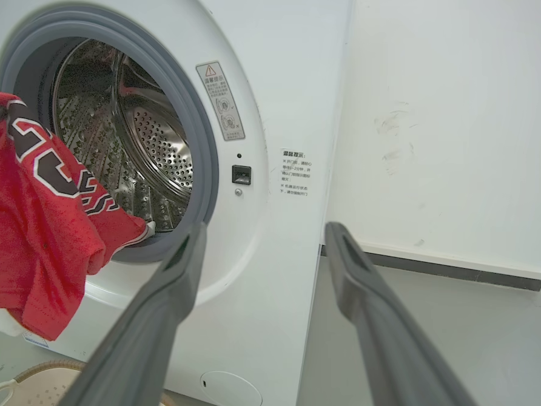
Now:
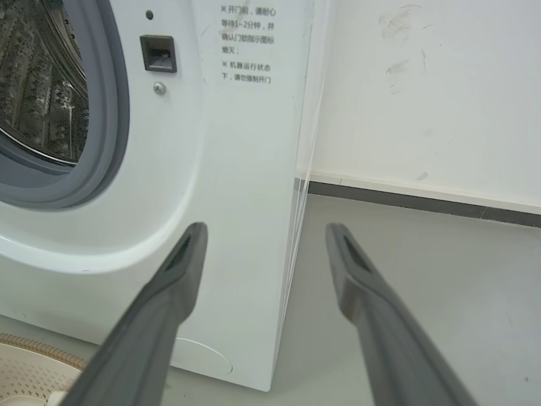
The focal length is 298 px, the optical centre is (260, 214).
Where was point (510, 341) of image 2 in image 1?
[506, 391]
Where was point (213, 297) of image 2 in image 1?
[255, 333]
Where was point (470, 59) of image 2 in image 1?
[450, 150]
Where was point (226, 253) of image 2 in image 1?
[269, 296]
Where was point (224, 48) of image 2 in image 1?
[283, 178]
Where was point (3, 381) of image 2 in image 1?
out of view
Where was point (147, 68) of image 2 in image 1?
[233, 181]
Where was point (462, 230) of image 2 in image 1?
[460, 291]
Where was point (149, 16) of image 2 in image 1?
[239, 156]
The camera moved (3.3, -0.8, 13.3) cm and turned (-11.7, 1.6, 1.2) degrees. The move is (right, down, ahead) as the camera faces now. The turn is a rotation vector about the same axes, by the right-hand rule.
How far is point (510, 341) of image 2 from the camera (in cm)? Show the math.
In image 1: (506, 391)
Lens distortion: too large to triangulate
Depth: about 54.0 cm
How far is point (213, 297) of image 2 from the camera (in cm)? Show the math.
In image 1: (255, 333)
Lens distortion: small
With the camera's turn undone = (255, 333) rotated by (11.7, -1.6, -1.2) degrees = (249, 267)
Disparity in x = 249 - 213 = 36 px
Pixels from centre = 249 - 260 = -11 px
Depth = (focal length * move right - pixels from centre * move ahead) / disparity = (298 * 3.3 - (-11) * 13.3) / 36 = (983.4 - (-146.3)) / 36 = 1129.7 / 36 = 31.4 cm
